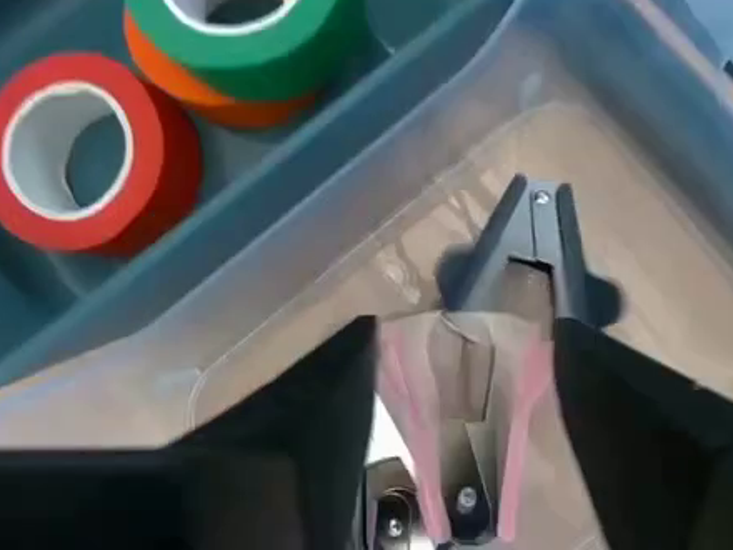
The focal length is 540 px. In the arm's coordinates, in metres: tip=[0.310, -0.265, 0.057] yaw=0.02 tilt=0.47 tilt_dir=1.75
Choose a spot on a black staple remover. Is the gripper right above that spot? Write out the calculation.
Black staple remover: pixel (535, 250)
Where the gripper would land: (469, 334)
Gap right in the picture ~ 0.019 m
Gap up in the picture ~ 0.023 m
Picture right, in the arm's axes = (cos(yaw), sin(yaw)) = (cos(0.02), sin(0.02)) = (1.000, 0.020)
Picture up, in the arm's axes = (-sin(yaw), cos(yaw)) = (-0.020, 1.000)
Move = gap right * picture right + gap up * picture up = 0.019 * (1.000, 0.020) + 0.023 * (-0.020, 1.000) = (0.019, 0.023) m
Target = tip + move = (0.310, -0.265) + (0.019, 0.023) = (0.329, -0.242) m
Distance to move = sqrt(0.019**2 + 0.023**2) = 0.030 m
Lined up (within 0.02 m)? 0.030 >= 0.02, so no
